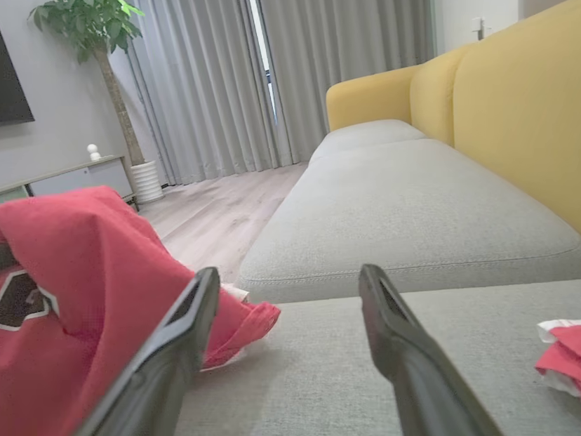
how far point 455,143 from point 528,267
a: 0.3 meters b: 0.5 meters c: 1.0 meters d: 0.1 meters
c
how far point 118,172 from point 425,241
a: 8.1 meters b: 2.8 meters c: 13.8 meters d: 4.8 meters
b
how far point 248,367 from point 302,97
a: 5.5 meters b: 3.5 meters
b
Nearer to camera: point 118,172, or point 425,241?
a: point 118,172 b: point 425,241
b
